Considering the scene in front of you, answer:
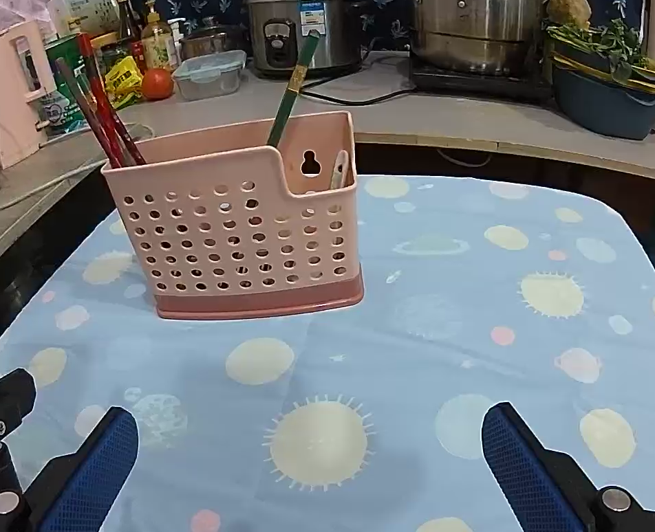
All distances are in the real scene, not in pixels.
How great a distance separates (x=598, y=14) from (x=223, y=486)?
1.157 meters

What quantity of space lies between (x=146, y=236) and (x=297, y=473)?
0.207 meters

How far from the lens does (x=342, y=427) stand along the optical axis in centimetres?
26.0

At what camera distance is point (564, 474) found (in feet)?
0.237

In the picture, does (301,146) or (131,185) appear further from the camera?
(301,146)

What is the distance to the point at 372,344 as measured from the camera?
0.313 meters

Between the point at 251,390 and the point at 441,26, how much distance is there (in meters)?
0.682

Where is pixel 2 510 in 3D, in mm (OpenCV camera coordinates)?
(-63, 46, 54)

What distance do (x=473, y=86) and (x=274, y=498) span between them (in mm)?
718

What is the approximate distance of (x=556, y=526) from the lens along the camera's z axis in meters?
0.064

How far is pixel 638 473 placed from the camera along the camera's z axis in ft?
0.653

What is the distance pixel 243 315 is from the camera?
1.135 ft

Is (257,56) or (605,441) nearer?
(605,441)

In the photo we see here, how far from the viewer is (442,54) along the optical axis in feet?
2.296

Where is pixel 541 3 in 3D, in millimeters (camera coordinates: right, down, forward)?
(402, -496, 612)

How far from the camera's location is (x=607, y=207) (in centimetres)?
46.0

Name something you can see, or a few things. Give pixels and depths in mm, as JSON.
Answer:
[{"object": "green chopstick", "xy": [294, 89], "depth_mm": 243}, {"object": "pink perforated utensil holder", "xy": [239, 237], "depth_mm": 305}, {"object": "blue planet-print tablecloth", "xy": [411, 381], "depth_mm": 282}, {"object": "pale utensil", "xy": [340, 170], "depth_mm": 334}]

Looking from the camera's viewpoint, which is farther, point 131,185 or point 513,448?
point 131,185
